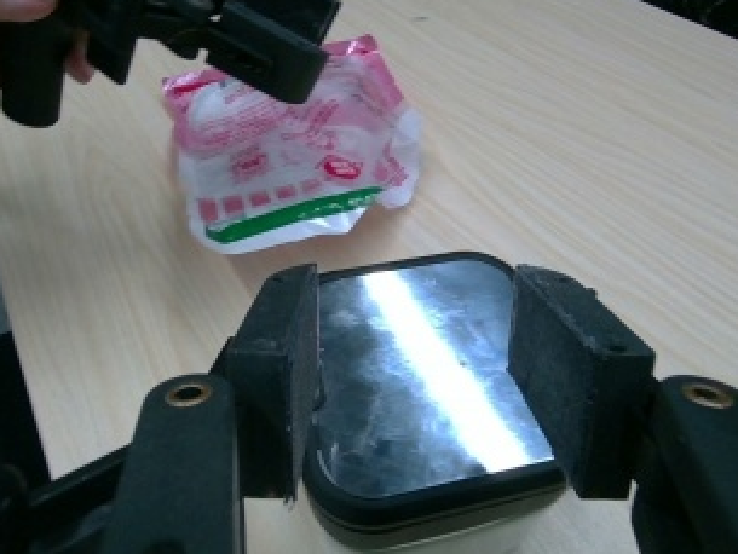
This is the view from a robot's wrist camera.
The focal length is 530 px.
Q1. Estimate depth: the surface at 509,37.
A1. Approx. 46.0 centimetres

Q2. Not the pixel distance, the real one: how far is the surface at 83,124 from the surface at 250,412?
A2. Approx. 36.5 centimetres

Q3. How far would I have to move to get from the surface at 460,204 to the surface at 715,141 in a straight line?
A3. Approx. 19.6 centimetres

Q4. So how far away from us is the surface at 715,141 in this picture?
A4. Approx. 35.8 centimetres

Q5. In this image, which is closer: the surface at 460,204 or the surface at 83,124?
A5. The surface at 460,204

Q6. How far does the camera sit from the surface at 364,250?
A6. Approx. 28.7 centimetres

